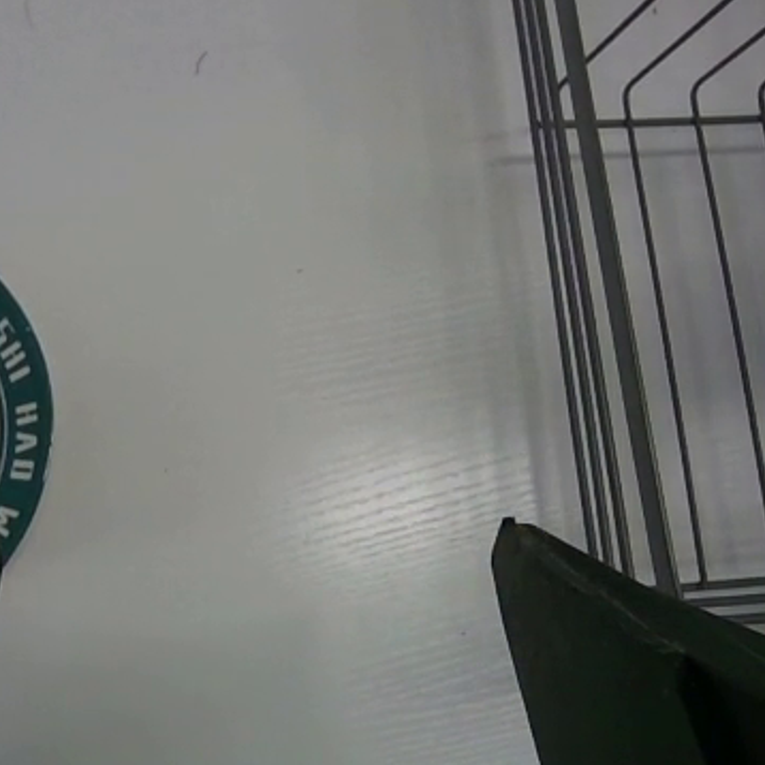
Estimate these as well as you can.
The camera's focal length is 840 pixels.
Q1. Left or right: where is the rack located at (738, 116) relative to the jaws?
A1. right

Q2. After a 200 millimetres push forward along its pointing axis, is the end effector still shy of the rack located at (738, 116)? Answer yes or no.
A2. yes

